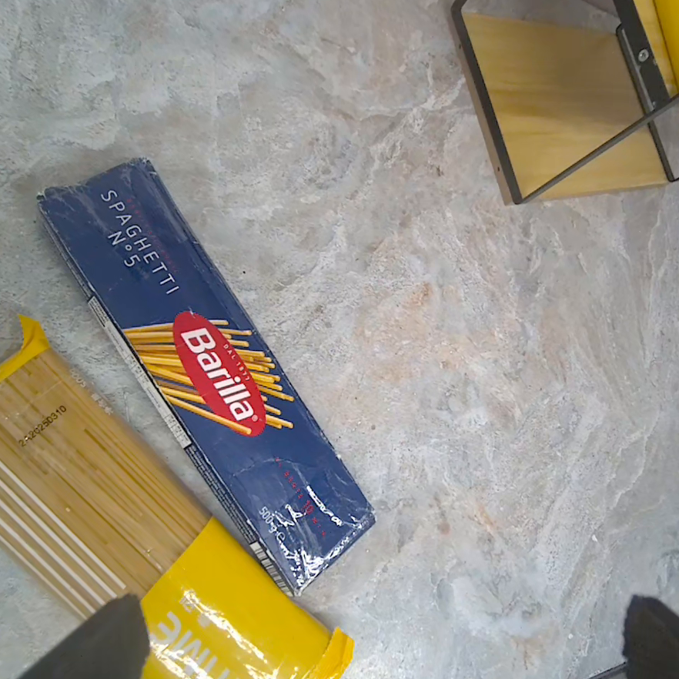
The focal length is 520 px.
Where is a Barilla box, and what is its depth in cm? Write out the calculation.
Location: (165, 306)
Edges: (85, 182), (333, 562)
Span in pixels = sqrt((333 - 85)**2 + (562 - 182)**2) = 454 px
Real span ~ 26.5 cm
Depth = focal length * real span / span in pixels = 520 * 26.5 / 454 = 30.4 cm
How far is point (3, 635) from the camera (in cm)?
26.8
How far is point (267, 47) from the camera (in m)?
0.431
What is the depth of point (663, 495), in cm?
55.0
